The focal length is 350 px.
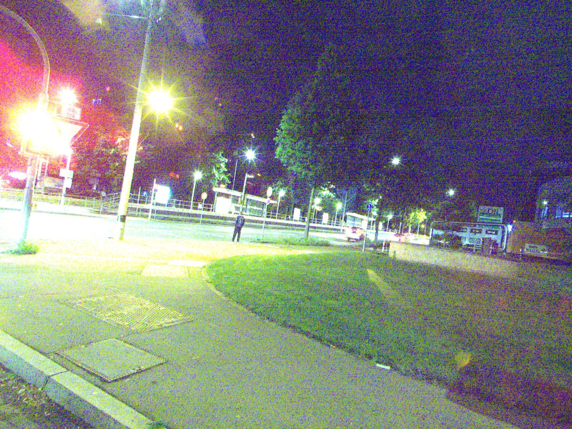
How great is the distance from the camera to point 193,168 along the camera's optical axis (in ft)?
192

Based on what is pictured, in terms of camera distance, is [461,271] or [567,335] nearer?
[567,335]

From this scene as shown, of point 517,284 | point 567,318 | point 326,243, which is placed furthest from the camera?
point 326,243

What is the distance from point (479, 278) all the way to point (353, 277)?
2374 millimetres

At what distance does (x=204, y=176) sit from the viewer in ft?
196

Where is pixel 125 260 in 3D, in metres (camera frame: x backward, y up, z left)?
(-9.18, -1.12, 4.10)

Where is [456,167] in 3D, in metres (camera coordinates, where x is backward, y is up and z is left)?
(-59.67, 7.79, -29.29)

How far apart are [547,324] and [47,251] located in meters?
10.9

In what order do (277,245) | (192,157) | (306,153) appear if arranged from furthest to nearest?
(192,157) → (306,153) → (277,245)

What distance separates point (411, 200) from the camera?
41738mm

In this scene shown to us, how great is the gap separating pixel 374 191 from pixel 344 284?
3188cm

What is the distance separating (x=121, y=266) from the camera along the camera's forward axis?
8035 millimetres

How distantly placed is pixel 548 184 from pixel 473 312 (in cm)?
5763

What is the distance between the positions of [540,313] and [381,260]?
316 centimetres

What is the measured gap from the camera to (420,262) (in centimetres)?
789

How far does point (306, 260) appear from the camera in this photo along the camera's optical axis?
8.93m

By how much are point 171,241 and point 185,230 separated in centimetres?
915

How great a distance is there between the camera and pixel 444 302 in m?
5.45

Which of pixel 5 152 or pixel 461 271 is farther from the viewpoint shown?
pixel 5 152

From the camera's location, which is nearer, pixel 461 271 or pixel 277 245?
pixel 461 271

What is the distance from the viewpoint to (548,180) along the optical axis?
53.9 metres

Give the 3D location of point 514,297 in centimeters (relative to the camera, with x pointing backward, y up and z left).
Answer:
(-569, -133, -380)

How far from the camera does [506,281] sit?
255 inches
